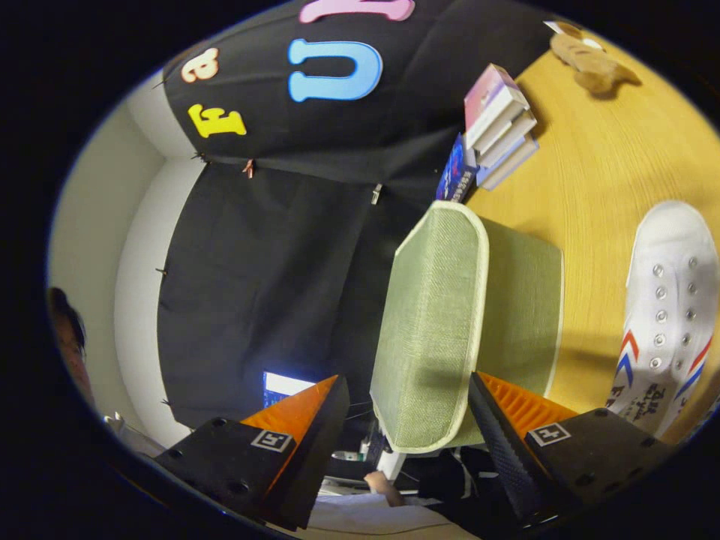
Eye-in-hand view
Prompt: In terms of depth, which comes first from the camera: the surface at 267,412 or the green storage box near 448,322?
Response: surface at 267,412

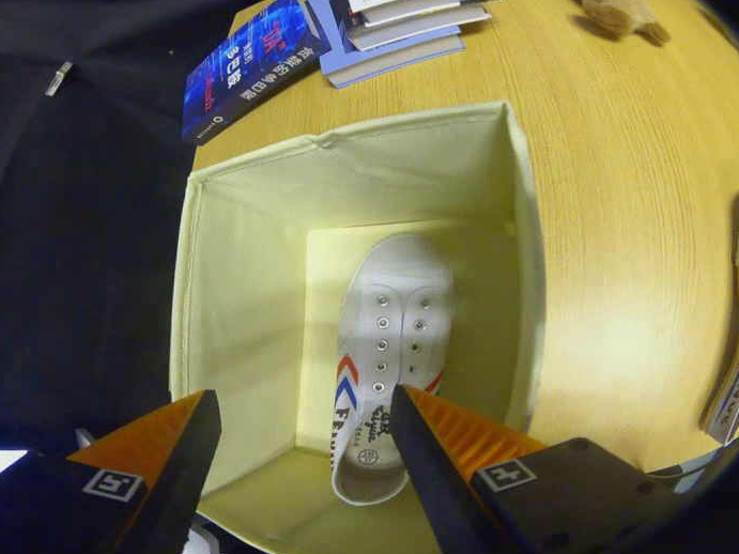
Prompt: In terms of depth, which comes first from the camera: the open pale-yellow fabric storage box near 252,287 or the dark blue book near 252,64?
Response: open pale-yellow fabric storage box

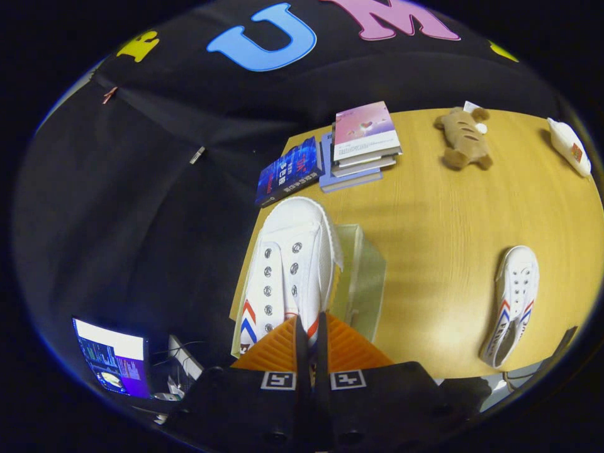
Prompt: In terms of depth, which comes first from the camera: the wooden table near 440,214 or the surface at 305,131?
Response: wooden table near 440,214

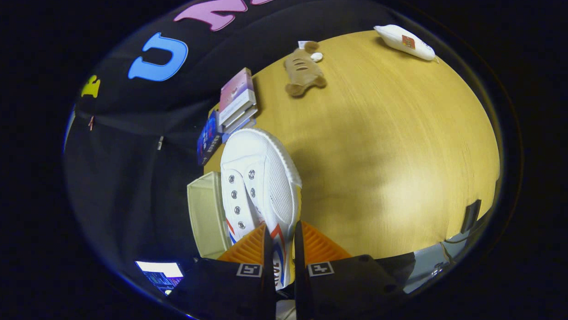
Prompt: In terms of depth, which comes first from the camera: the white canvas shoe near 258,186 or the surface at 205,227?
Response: white canvas shoe near 258,186

